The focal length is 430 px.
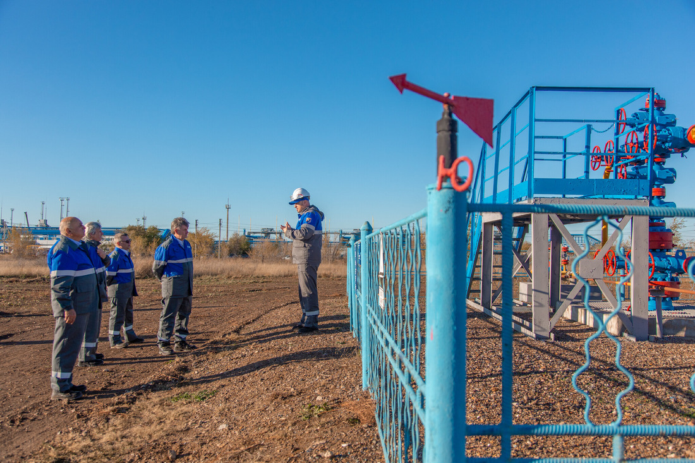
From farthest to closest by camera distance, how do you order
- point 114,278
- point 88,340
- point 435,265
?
point 114,278
point 88,340
point 435,265

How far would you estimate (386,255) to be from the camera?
8.26ft

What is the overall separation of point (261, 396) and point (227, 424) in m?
0.54

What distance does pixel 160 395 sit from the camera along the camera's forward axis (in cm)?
434

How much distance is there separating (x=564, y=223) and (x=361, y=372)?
521cm

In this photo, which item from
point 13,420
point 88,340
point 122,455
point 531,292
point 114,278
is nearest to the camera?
point 122,455

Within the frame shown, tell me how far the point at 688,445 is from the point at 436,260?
2752mm

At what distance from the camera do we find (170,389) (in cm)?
452

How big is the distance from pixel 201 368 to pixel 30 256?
29.6m

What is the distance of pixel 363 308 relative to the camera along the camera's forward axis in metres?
4.00

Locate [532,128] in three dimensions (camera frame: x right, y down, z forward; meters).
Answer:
(2.58, -1.44, 5.95)

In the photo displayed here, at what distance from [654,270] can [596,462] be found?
642 centimetres

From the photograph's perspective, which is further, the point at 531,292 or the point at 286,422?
the point at 531,292

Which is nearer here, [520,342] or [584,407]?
[584,407]

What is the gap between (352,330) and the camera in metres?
6.23

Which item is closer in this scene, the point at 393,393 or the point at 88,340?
the point at 393,393

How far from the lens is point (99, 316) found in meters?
4.96

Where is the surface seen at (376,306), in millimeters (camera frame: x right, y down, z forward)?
(214, 554, 3166)

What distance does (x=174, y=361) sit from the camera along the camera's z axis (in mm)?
5465

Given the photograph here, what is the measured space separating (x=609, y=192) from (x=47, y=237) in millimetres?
65716

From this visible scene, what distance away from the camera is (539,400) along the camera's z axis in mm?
3600

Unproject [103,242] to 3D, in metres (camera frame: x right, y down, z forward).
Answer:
(-23.90, 1.05, 41.78)

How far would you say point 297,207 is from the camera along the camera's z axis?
6.61m
